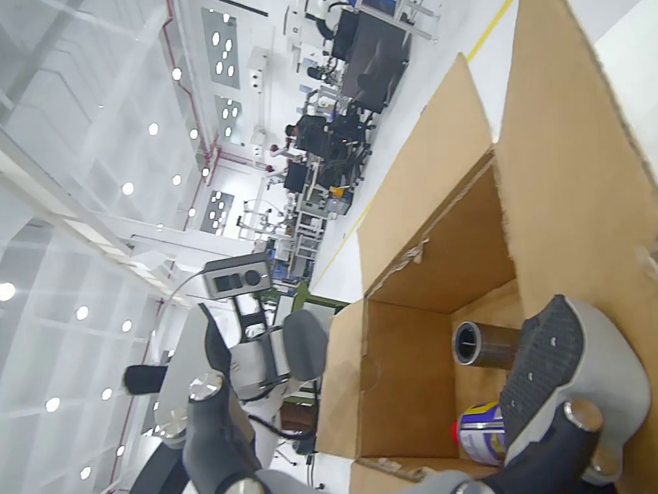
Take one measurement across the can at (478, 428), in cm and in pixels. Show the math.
True size ≈ 5.9 cm
Endpoints: (475, 405), (484, 464)
Apparent size = sqrt((484 - 475)^2 + (464 - 405)^2) = 60 px
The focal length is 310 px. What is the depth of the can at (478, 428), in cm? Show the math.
Distance from the camera = focal length * true size / apparent size = 310 * 5.9 / 60 = 30.5 cm
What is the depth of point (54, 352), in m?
4.432
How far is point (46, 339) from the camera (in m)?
4.269
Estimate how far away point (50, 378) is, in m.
4.354
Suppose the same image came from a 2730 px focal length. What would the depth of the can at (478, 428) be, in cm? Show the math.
Distance from the camera = focal length * true size / apparent size = 2730 * 5.9 / 60 = 268.5 cm
